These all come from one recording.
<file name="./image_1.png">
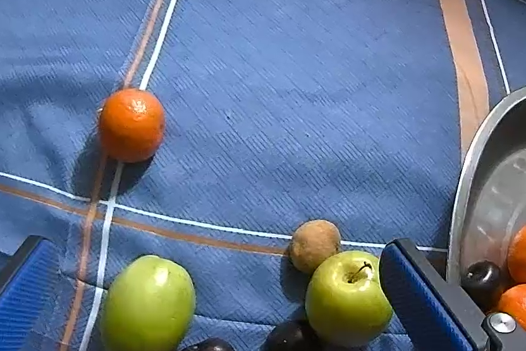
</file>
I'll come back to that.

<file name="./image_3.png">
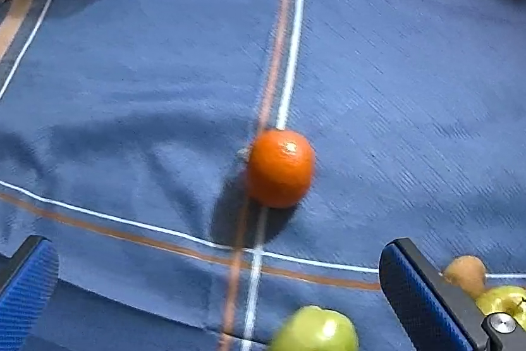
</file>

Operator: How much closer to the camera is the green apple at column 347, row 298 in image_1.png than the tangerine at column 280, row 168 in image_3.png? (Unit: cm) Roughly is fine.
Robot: 3
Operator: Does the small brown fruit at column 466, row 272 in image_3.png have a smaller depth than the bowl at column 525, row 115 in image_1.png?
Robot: yep
